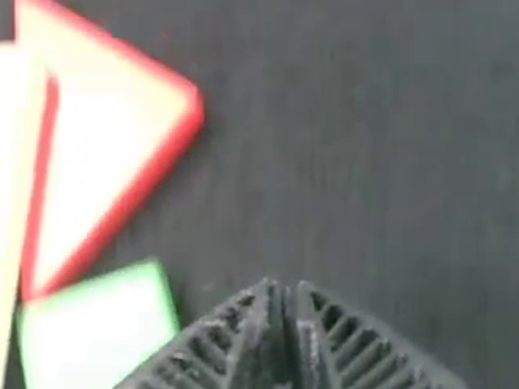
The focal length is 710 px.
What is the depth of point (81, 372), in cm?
16.9
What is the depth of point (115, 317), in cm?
17.4
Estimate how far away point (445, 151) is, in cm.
19.6
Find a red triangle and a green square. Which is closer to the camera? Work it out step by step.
Red triangle: at (103, 144), depth ≈ 19.4 cm
Green square: at (93, 340), depth ≈ 17.2 cm
Comparison: 17.2 < 19.4
Closer to the camera: green square
